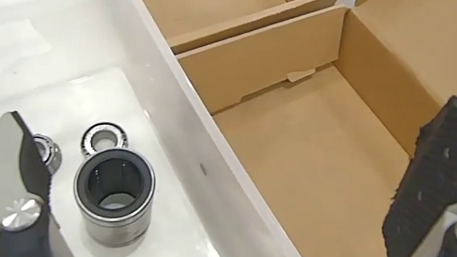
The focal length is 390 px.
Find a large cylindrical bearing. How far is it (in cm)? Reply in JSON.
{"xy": [114, 183], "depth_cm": 27.8}
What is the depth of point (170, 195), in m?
0.32
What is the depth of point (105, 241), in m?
0.28
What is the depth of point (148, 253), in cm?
29.4
